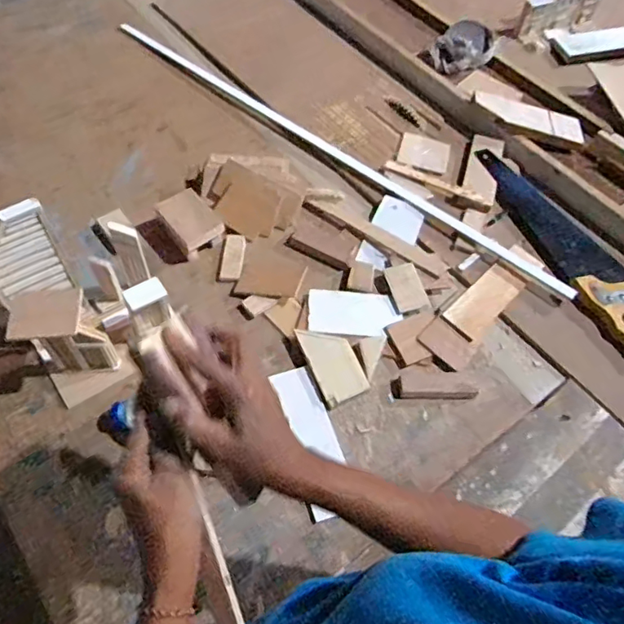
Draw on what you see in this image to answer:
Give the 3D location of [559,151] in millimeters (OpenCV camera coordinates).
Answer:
(403, -261, 889)

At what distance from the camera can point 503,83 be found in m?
0.978

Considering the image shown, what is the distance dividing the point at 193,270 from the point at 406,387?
1.080 feet

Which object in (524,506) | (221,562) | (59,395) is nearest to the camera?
(221,562)

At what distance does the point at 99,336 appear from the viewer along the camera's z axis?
24.39 inches

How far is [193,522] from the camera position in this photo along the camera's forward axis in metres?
0.394

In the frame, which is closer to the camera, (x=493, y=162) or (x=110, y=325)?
(x=110, y=325)

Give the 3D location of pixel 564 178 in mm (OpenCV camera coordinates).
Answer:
(391, -208, 851)

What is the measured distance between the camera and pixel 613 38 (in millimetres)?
1088

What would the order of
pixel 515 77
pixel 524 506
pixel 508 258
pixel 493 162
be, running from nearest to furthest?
pixel 508 258 < pixel 493 162 < pixel 515 77 < pixel 524 506

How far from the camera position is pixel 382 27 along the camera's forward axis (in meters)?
1.089

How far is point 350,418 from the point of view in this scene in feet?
2.159

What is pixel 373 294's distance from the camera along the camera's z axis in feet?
2.434

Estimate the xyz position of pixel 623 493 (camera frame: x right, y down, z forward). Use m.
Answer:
(0.823, 0.478, 1.461)

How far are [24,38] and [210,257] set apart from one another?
2.153ft

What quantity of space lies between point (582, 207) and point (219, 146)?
584 millimetres

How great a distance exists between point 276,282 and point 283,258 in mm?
46

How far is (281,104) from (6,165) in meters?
0.460

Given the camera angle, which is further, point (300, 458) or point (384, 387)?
point (384, 387)

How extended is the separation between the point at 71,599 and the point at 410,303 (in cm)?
51.0

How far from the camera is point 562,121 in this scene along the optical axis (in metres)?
0.878

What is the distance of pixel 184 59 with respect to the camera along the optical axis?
0.989 m

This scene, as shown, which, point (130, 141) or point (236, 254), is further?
point (130, 141)
